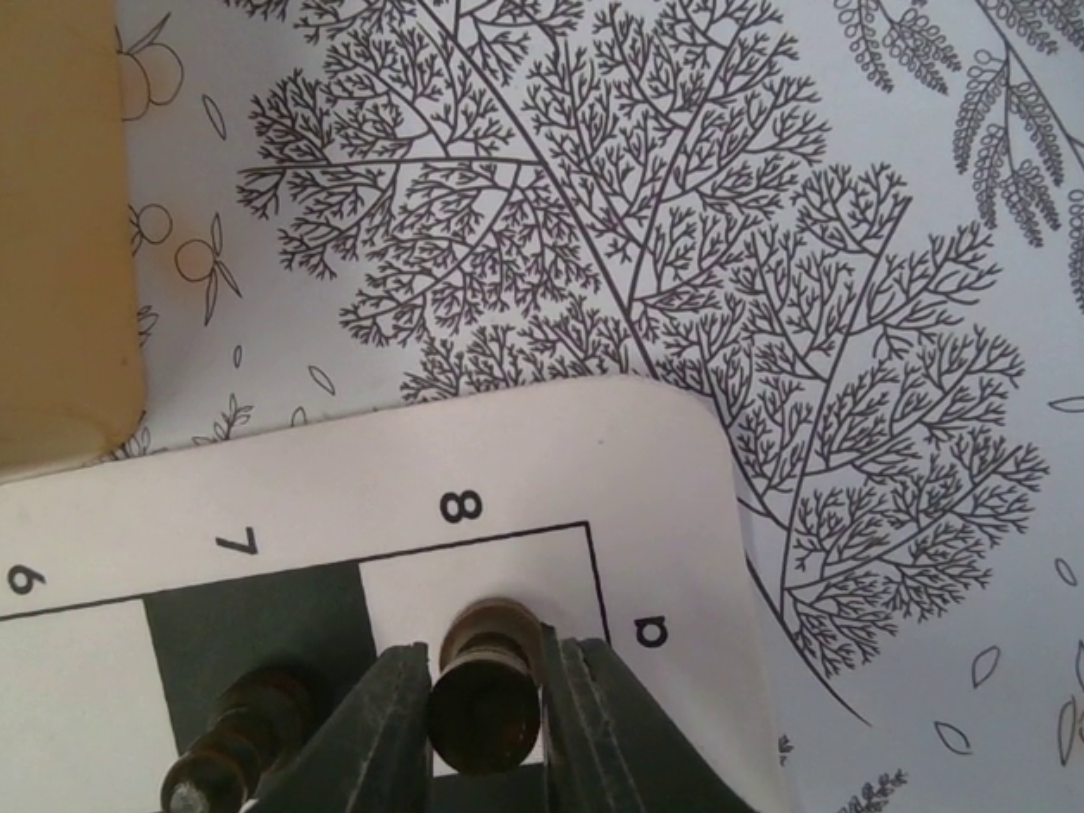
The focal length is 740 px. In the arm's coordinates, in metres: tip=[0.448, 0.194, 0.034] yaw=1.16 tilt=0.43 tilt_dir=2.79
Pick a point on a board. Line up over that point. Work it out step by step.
Board: pixel (7, 630)
Where the gripper would land: (501, 684)
Error right in the picture ≈ -0.085 m
Error up in the picture ≈ -0.001 m
Picture right, in the arm's axes = (cos(yaw), sin(yaw)) = (cos(1.16), sin(1.16)) = (0.399, 0.917)
Picture up, in the arm's axes = (-sin(yaw), cos(yaw)) = (-0.917, 0.399)
Move = error right × picture right + error up × picture up = -0.085 × (0.399, 0.917) + (-0.001) × (-0.917, 0.399) = (-0.033, -0.078) m
Target = tip + move = (0.448, 0.194) + (-0.033, -0.078) = (0.415, 0.116) m
Length of the move = √((-0.033)² + (-0.078)²) = 0.085 m
Lined up to begin with (within 0.02 m)? 0.085 ≥ 0.02, so no
